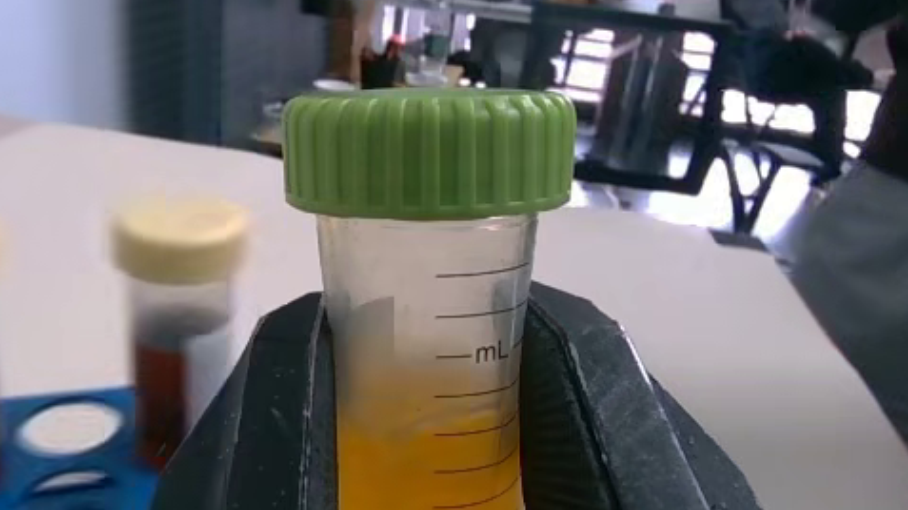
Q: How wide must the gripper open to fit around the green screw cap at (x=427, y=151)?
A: 13 mm
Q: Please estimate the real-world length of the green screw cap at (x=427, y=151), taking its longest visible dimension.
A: 31 mm
